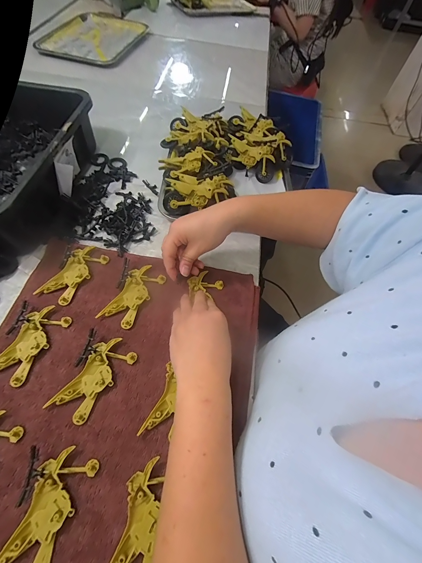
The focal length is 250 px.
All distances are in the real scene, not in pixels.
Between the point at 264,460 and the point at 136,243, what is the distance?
1.181 ft

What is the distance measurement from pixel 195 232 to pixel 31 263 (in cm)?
27.4

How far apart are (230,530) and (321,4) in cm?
184.6

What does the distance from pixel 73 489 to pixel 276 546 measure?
0.211 metres

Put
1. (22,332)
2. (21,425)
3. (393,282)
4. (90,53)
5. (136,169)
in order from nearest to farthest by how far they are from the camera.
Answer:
(393,282) < (21,425) < (22,332) < (136,169) < (90,53)

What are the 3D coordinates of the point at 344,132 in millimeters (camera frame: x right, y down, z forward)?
(1193, -1328, 2248)

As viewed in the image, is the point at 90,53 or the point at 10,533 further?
the point at 90,53

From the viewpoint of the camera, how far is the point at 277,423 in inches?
9.11

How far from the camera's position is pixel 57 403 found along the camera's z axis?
0.300 meters

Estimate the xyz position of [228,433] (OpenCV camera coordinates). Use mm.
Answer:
(16, 140, 232)

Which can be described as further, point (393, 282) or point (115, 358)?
point (115, 358)

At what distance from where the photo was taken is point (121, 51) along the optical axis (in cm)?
84.0

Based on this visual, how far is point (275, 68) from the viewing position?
56.79 inches

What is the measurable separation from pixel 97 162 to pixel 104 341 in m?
0.409

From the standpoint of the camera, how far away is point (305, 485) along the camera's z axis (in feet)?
0.590

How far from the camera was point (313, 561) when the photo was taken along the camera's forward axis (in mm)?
156

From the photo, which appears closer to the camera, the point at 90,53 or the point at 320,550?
the point at 320,550

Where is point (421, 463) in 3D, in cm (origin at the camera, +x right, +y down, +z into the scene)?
(12.1, 10.5, 14.6)

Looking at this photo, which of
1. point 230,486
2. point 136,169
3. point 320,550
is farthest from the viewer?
point 136,169

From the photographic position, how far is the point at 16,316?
1.128 feet

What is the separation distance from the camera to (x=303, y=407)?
0.222 m

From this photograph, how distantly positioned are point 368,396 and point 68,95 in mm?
683

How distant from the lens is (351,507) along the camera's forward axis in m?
0.154
